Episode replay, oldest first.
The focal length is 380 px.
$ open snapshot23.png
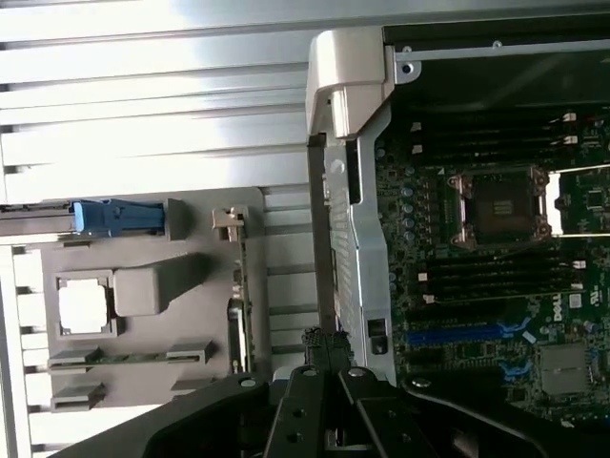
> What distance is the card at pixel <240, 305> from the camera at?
29.5 cm.
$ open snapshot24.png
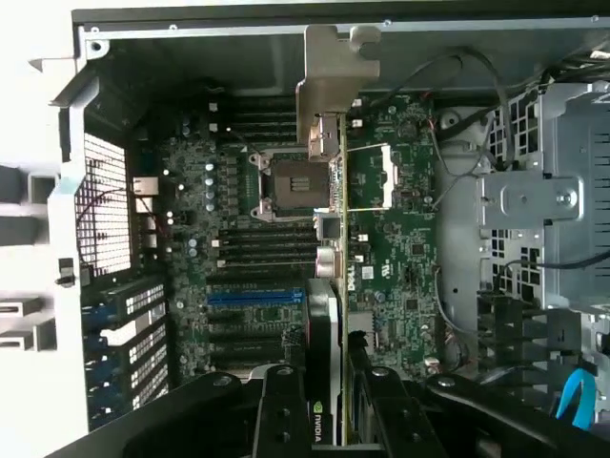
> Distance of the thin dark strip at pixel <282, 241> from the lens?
39.1 cm.
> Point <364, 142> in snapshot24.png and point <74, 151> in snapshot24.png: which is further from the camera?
Point <364, 142> in snapshot24.png.
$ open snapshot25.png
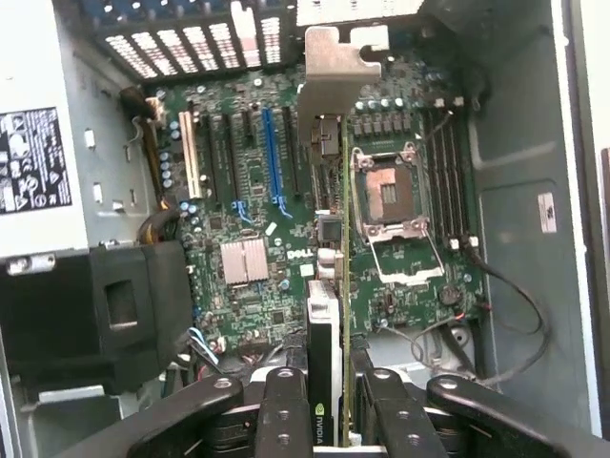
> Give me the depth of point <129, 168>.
32.7 cm.
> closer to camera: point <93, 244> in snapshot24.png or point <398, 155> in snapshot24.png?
Point <93, 244> in snapshot24.png.
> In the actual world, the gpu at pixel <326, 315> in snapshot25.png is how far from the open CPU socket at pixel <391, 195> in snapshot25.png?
28.3 cm.
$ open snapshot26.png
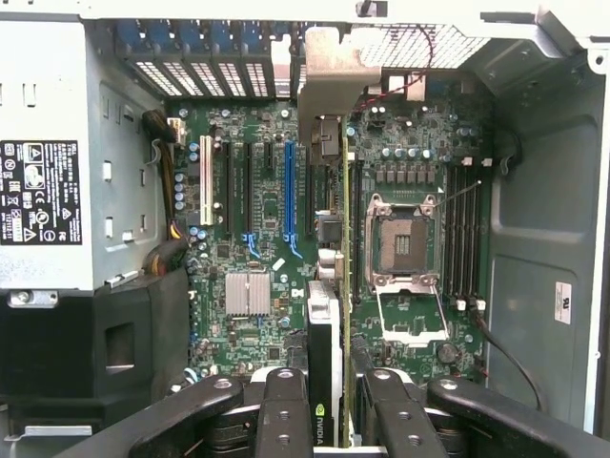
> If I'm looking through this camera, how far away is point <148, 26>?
24.7 cm.
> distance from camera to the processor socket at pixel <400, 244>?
38.3 cm.
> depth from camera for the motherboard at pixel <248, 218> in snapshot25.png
38.8 cm.
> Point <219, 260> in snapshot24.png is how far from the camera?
38.3 cm.
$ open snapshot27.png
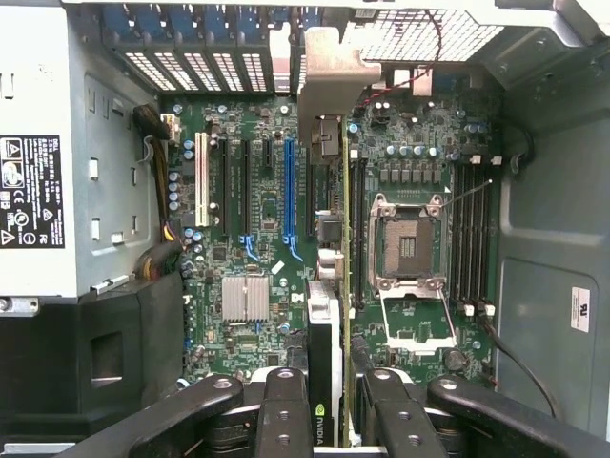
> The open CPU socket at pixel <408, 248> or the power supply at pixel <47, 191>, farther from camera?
The open CPU socket.
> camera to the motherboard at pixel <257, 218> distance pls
36.1 cm.
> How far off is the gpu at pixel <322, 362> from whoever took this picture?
12.5 cm.
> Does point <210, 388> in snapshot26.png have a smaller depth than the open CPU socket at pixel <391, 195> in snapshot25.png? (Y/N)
Y.
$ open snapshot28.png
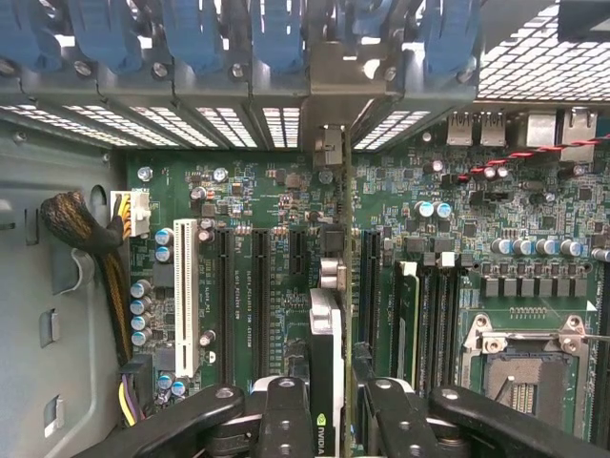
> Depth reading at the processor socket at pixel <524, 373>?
21.9 cm.
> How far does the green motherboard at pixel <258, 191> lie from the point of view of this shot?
21.0 cm.
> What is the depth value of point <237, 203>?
21.0 cm.
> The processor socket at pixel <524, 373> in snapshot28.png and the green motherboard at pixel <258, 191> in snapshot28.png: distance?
18.9 cm.
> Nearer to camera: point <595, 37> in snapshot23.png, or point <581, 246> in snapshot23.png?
Point <595, 37> in snapshot23.png.
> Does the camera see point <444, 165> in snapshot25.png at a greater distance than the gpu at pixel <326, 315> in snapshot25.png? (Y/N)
Y.
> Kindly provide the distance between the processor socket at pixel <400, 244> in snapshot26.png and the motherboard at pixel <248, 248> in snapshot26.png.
15.5 cm.
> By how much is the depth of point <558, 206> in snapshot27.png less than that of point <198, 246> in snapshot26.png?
8.5 cm.
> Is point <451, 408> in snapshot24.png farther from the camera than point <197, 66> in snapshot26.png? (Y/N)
N.
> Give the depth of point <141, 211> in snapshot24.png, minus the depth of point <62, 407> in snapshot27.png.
14.3 cm.
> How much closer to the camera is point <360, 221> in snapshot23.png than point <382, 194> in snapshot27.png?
14.8 cm.
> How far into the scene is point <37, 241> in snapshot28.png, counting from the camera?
14.7 cm.
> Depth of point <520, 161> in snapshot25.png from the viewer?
31.6 cm.
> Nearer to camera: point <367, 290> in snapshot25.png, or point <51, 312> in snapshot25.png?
Point <51, 312> in snapshot25.png.
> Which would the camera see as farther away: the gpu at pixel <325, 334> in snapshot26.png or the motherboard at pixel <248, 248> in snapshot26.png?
The motherboard.
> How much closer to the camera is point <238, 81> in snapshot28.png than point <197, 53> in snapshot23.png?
26.0 cm.
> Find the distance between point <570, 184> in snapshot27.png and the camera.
27.9 cm.
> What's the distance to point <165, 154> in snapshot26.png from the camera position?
34.7 cm.
